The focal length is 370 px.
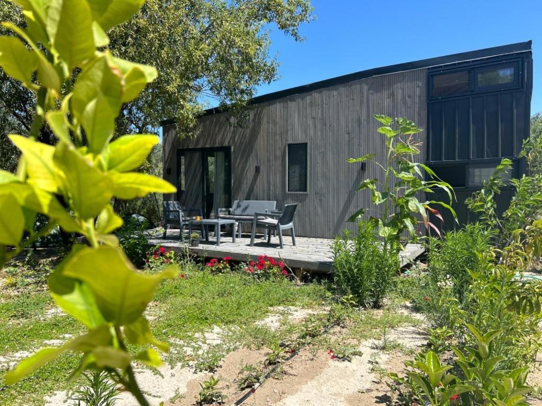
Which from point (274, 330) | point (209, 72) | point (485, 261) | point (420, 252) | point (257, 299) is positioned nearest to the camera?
point (485, 261)

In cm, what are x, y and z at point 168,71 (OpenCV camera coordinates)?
(-180, -232, 658)

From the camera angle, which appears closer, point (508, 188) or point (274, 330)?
point (274, 330)

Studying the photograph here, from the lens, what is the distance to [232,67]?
771 centimetres

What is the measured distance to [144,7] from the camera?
630 cm

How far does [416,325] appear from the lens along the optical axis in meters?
3.63

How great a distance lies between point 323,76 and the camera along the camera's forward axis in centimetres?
827

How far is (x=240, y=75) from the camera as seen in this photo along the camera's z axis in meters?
7.89

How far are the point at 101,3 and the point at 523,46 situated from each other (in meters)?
7.74

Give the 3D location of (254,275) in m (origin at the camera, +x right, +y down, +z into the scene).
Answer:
(-0.24, 1.04, 5.34)

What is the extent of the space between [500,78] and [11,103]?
30.1 feet

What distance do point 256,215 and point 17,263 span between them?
427 cm

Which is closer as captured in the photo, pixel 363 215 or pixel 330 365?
pixel 330 365

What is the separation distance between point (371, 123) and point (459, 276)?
15.1 feet

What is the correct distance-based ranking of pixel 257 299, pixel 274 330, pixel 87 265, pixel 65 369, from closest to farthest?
pixel 87 265 → pixel 65 369 → pixel 274 330 → pixel 257 299

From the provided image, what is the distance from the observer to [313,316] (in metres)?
3.64

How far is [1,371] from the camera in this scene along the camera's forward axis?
2693 millimetres

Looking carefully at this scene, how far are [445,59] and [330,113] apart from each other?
243cm

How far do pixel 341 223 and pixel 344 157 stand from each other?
4.69 feet

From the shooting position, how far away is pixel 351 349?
3.01 m

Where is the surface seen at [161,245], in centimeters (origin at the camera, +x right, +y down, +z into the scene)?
(-201, 78, 689)

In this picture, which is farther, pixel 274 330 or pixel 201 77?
pixel 201 77

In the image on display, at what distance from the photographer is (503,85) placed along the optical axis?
653cm
